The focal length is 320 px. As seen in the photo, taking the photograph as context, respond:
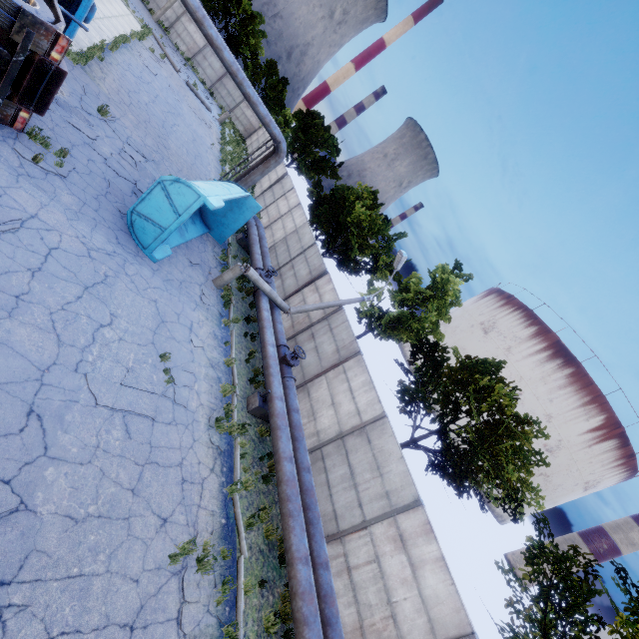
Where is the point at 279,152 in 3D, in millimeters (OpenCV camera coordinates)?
(-2163, -8948, 17094)

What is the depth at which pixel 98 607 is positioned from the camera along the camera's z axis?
15.9ft

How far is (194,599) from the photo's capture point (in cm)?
607

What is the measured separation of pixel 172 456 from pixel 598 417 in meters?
82.6

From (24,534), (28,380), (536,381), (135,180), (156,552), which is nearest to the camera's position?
(24,534)

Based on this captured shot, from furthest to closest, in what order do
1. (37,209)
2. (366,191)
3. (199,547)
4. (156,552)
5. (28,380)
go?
(366,191)
(37,209)
(199,547)
(156,552)
(28,380)

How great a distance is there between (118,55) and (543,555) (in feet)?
93.4

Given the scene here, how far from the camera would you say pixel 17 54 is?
6676 millimetres

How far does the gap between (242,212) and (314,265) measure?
4.95 meters

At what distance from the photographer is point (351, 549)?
9.68 metres

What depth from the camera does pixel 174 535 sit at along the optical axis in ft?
21.1

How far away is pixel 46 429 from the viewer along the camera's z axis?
5445 mm

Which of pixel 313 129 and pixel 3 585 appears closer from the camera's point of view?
pixel 3 585

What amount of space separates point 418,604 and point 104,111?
1941cm

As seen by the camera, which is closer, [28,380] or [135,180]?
[28,380]

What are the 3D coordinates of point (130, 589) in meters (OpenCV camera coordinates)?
(-3.14, 4.48, 5.30)

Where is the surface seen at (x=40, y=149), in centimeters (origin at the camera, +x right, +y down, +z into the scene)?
(-762, -465, 872)

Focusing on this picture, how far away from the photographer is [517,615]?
9.37 m

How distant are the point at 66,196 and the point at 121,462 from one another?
285 inches

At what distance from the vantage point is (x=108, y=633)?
15.7 ft

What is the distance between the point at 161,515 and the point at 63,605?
194 centimetres

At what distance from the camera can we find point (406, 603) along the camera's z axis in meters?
8.36

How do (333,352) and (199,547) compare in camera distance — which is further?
(333,352)
